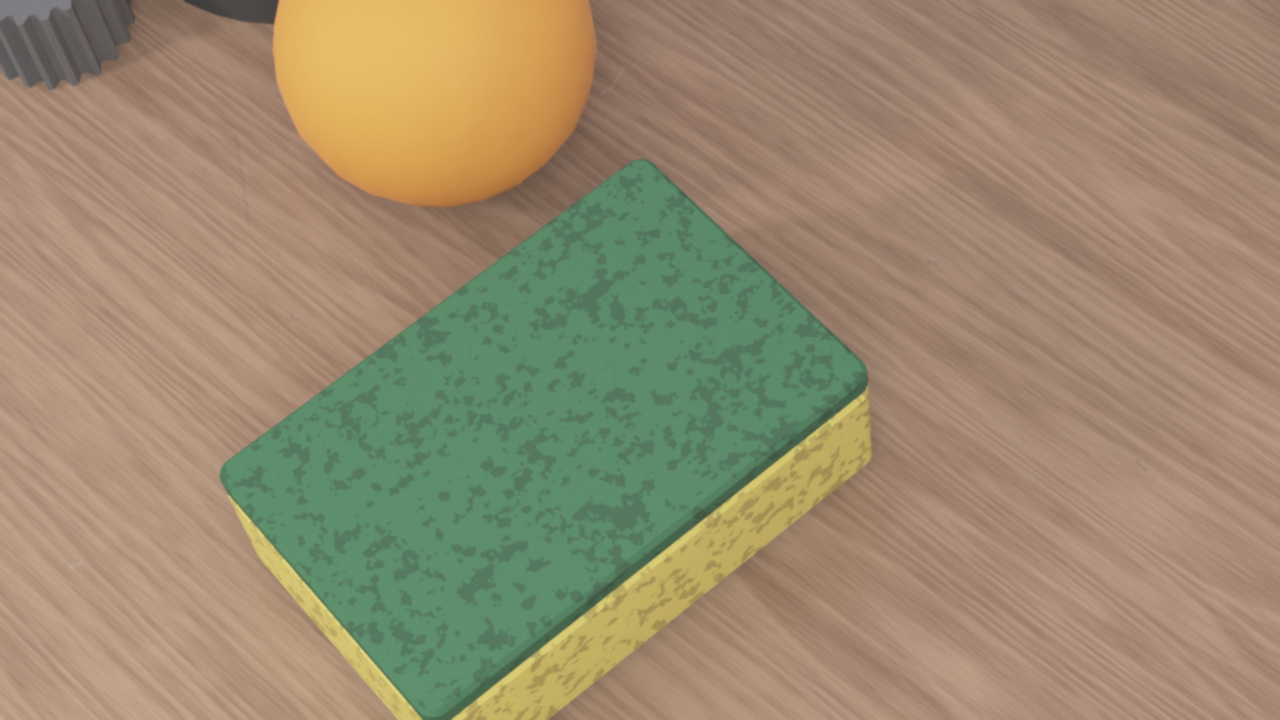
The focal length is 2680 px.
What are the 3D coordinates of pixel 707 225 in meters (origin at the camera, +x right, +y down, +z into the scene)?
(0.013, -0.026, 0.525)

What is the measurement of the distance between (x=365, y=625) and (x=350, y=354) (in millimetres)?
87

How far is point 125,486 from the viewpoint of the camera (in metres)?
0.549

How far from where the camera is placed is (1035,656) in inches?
20.09

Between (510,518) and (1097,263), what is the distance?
14.0cm

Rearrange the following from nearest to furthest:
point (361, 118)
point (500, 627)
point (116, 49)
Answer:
point (500, 627), point (361, 118), point (116, 49)

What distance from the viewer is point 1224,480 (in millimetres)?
525

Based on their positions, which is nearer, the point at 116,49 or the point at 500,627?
the point at 500,627

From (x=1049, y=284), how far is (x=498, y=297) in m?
0.116

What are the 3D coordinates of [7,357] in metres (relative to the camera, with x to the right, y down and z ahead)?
(-0.134, -0.001, 0.568)

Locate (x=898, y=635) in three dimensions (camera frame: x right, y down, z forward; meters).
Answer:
(0.050, 0.053, 0.515)

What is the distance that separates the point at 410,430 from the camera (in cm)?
50.8

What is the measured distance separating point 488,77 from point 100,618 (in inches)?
5.21

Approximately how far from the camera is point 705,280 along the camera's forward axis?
518 millimetres

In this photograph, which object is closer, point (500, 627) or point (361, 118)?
point (500, 627)

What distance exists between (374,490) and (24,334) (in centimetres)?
11.0

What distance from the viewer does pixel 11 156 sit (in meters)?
0.595

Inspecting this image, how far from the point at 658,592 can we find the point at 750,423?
37mm

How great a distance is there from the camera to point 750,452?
49.8 cm

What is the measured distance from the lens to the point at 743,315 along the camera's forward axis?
51.4 cm

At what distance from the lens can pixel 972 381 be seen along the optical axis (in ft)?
1.777

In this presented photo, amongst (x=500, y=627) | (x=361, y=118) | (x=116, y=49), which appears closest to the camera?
(x=500, y=627)
